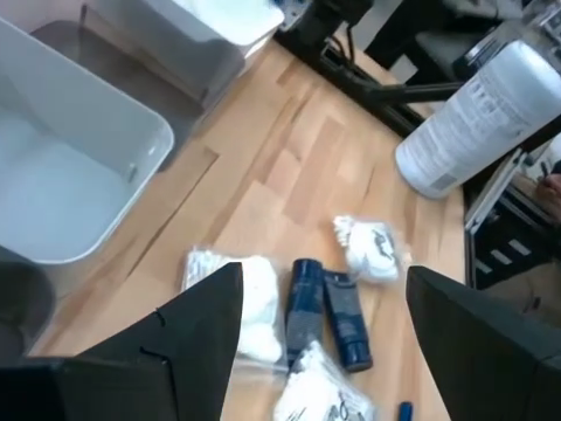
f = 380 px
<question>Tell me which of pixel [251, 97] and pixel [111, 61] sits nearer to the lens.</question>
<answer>pixel [111, 61]</answer>
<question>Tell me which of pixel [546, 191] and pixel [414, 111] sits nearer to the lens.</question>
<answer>pixel [414, 111]</answer>
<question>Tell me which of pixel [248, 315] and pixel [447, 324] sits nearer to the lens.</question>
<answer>pixel [447, 324]</answer>
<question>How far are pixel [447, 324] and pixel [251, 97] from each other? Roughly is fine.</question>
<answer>17in</answer>
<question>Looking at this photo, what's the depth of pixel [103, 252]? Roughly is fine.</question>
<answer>12in</answer>
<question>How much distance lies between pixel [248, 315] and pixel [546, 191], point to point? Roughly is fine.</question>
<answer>30in</answer>
